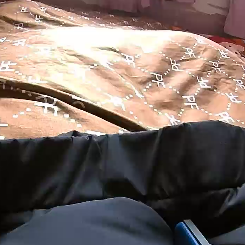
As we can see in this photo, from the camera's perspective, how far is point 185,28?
1.063 meters

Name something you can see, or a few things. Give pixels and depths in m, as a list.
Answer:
- brown quilt (97, 72): 0.326 m

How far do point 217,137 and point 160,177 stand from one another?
0.148 feet

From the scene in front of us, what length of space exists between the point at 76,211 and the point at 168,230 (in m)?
0.053

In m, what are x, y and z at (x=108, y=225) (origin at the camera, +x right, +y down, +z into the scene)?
(-0.005, 0.049, 0.095)

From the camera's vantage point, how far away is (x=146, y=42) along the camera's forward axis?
467 mm

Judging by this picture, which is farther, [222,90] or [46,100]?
[222,90]

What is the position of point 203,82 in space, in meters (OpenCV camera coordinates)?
(0.167, -0.086, 0.416)

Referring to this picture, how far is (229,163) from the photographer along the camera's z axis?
12.1 centimetres

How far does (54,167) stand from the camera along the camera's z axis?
0.107 metres

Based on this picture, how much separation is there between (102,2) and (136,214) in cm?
102.5

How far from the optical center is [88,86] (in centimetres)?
29.0

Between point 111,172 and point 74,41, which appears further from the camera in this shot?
point 74,41

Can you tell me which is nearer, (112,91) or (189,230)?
(189,230)

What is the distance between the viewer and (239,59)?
1.638 ft

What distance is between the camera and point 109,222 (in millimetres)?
96

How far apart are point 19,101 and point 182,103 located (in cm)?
26.7

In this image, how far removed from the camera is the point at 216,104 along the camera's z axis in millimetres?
378
